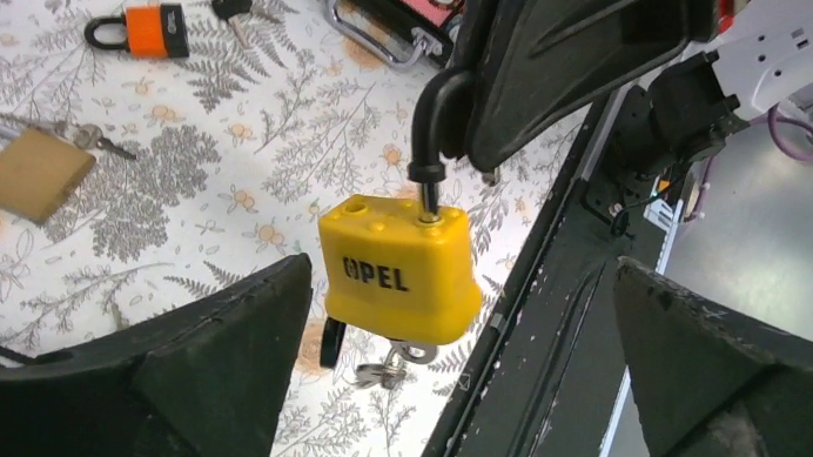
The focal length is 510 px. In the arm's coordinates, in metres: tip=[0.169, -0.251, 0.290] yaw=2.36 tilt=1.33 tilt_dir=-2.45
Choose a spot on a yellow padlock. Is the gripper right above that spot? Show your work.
Yellow padlock: pixel (401, 269)
Going straight down, the gripper lands at: (457, 267)
Gap right in the image ≈ -0.017 m
Gap up in the image ≈ -0.003 m
Image right, in the arm's axes = (cos(yaw), sin(yaw)) = (cos(2.36), sin(2.36)) = (-0.710, 0.704)
Image up, in the arm's axes = (-sin(yaw), cos(yaw)) = (-0.704, -0.710)
Move = gap right × image right + gap up × image up = -0.017 × (-0.710, 0.704) + (-0.003) × (-0.704, -0.710) = (0.014, -0.010) m
New position = tip + move = (0.169, -0.251) + (0.014, -0.010) = (0.183, -0.261) m
Length of the move = √(0.014² + (-0.010)²) = 0.017 m
Lined up (within 0.02 m)? 0.017 < 0.02, so yes
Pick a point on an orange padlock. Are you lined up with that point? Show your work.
Orange padlock: pixel (154, 31)
Going straight down, the gripper lands at: (457, 267)
Gap right in the image ≈ -0.173 m
Gap up in the image ≈ 0.254 m
Image right, in the arm's axes = (cos(yaw), sin(yaw)) = (cos(2.36), sin(2.36)) = (-0.710, 0.704)
Image up, in the arm's axes = (-sin(yaw), cos(yaw)) = (-0.704, -0.710)
Move = gap right × image right + gap up × image up = -0.173 × (-0.710, 0.704) + 0.254 × (-0.704, -0.710) = (-0.056, -0.302) m
New position = tip + move = (0.169, -0.251) + (-0.056, -0.302) = (0.113, -0.553) m
Length of the move = √((-0.056)² + (-0.302)²) = 0.307 m
Lined up (within 0.02 m)? 0.307 ≥ 0.02, so no
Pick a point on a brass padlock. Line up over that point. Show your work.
Brass padlock: pixel (29, 172)
Going straight down, the gripper lands at: (457, 267)
Gap right in the image ≈ -0.219 m
Gap up in the image ≈ 0.118 m
Image right, in the arm's axes = (cos(yaw), sin(yaw)) = (cos(2.36), sin(2.36)) = (-0.710, 0.704)
Image up, in the arm's axes = (-sin(yaw), cos(yaw)) = (-0.704, -0.710)
Move = gap right × image right + gap up × image up = -0.219 × (-0.710, 0.704) + 0.118 × (-0.704, -0.710) = (0.072, -0.238) m
New position = tip + move = (0.169, -0.251) + (0.072, -0.238) = (0.241, -0.489) m
Length of the move = √(0.072² + (-0.238)²) = 0.249 m
Already lined up (within 0.02 m)? 0.249 ≥ 0.02, so no
